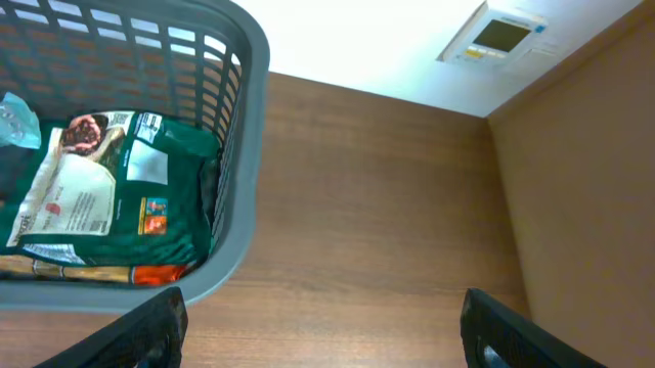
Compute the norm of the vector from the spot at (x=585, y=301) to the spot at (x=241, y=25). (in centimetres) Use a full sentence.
A straight line from the spot at (x=585, y=301) to the spot at (x=241, y=25) would be 66.9 centimetres long.

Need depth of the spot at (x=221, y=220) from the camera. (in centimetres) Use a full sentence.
The distance between the lens and the spot at (x=221, y=220) is 27.5 centimetres.

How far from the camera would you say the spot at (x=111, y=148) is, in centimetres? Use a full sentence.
The distance between the lens and the spot at (x=111, y=148) is 41.4 centimetres.

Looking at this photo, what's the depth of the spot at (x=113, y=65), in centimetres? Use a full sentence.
The distance from the camera to the spot at (x=113, y=65) is 39.6 centimetres.

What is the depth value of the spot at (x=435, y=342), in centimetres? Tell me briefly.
The depth of the spot at (x=435, y=342) is 55.1 centimetres.

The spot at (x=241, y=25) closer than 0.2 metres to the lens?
No.

